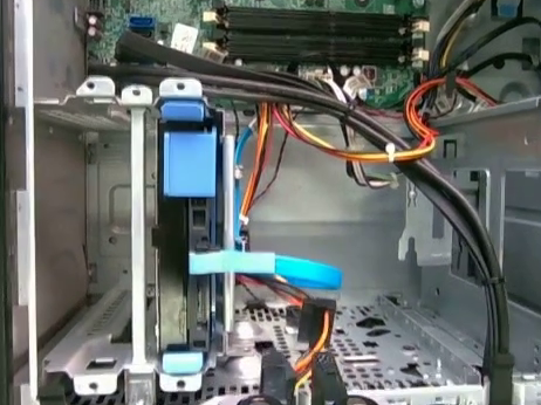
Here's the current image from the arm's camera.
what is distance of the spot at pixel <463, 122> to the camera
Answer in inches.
approx. 11.4 inches
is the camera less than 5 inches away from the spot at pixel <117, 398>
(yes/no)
no
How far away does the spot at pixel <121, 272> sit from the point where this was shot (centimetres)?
approx. 34.2 centimetres
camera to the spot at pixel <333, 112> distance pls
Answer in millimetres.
approx. 277 millimetres
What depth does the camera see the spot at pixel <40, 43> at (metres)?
approx. 0.238 metres
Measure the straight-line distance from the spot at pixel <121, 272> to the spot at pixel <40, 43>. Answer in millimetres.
approx. 170 millimetres
